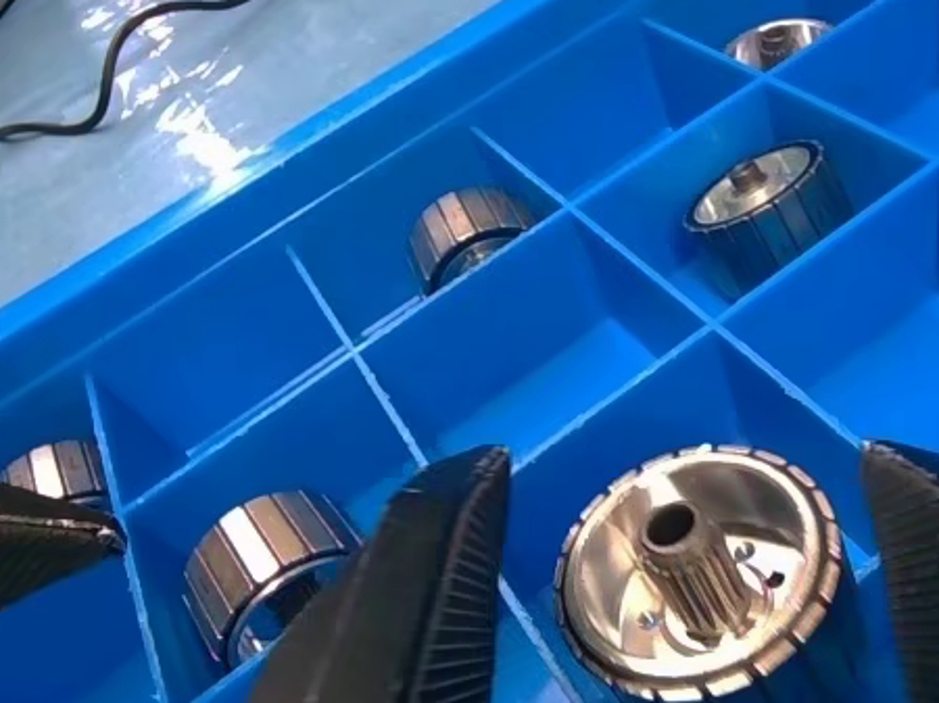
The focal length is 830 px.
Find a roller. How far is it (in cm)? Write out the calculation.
Location: (697, 574)
Edge pixels: (572, 648), (850, 575)
Size in the image = sqrt((850 - 572)**2 + (648 - 575)**2) = 287 px
Physical size ~ 3.7 cm
Distance from the camera = focal length * physical size / size in the image = 830 * 3.7 / 287 = 10.7 cm
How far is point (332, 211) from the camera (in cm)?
19.0
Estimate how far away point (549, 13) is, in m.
0.197
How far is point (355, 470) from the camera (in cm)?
17.7
